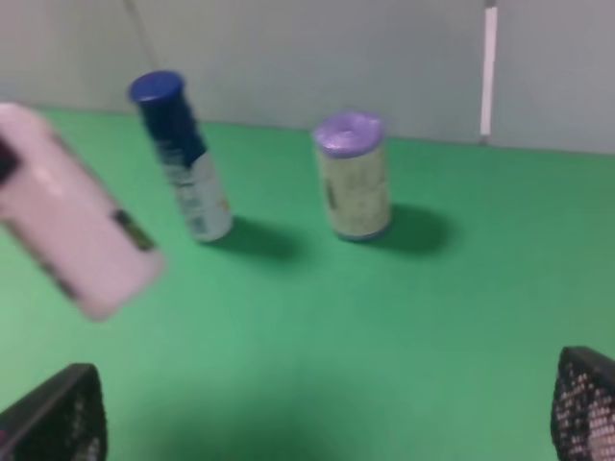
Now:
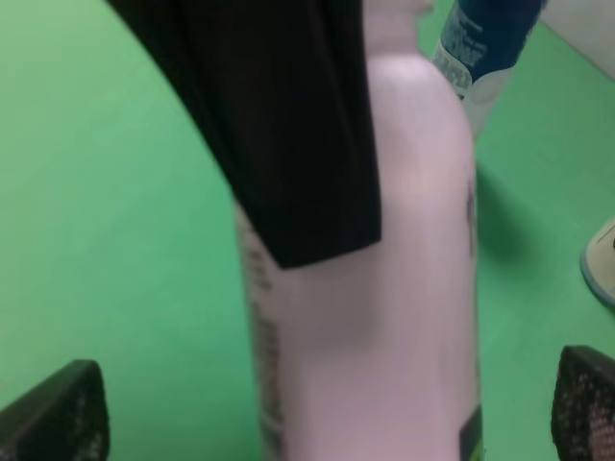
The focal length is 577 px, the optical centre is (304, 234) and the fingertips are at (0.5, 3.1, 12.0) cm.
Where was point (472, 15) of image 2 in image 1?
[159, 139]
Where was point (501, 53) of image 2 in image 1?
[191, 147]
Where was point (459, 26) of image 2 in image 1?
[160, 147]
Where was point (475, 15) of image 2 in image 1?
[160, 137]
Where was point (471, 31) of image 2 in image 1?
[166, 146]
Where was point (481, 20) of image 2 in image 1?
[166, 137]
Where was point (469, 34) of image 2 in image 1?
[166, 148]
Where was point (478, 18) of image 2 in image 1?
[163, 138]
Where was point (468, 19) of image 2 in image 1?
[159, 142]
